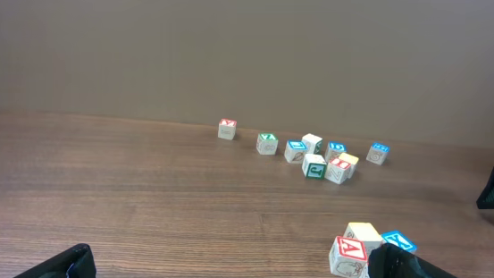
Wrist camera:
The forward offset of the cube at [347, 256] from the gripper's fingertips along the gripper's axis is 15.1 centimetres.
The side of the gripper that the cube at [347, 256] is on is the right.
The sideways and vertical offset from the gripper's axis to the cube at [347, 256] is 11.2 centimetres right and 15.1 centimetres down.
